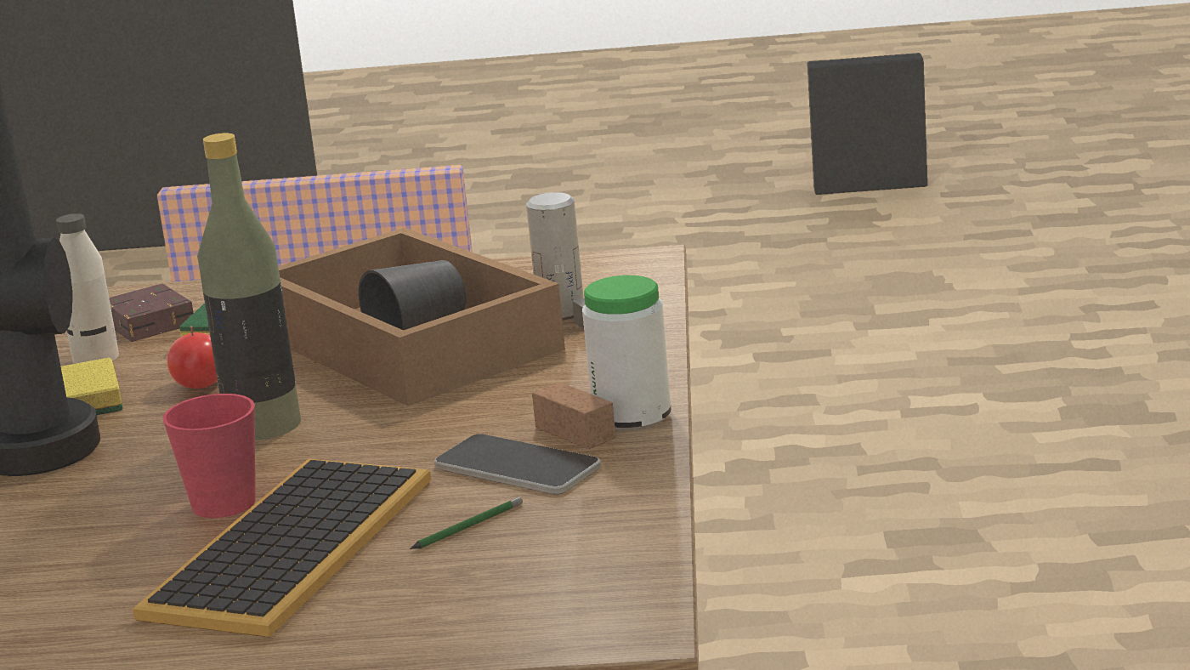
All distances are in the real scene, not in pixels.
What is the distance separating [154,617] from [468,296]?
70.5 centimetres

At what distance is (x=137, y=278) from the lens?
5.00 meters

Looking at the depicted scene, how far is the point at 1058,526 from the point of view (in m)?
3.42

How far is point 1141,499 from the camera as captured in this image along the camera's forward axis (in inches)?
137.15

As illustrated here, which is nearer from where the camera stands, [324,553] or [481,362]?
[324,553]

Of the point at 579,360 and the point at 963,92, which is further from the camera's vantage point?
the point at 963,92

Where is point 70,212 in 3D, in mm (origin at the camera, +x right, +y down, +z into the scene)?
(-1272, -298, 5190)

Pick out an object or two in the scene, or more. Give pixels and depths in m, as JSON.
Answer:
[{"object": "can", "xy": [556, 245], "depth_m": 2.329}, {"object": "box", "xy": [149, 312], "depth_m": 2.422}]

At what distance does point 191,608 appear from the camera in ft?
5.80

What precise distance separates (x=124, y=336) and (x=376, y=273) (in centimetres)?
34.1

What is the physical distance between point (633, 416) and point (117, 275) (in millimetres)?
3214

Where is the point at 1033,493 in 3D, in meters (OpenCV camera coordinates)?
(0.725, 0.262, 3.538)

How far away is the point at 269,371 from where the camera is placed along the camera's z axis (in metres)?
2.10

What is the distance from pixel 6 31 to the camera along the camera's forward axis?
5033 mm

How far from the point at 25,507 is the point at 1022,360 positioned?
8.081 feet

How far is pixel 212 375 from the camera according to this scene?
224.8 cm

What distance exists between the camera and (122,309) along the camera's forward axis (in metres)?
2.44

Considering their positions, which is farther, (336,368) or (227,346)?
(336,368)
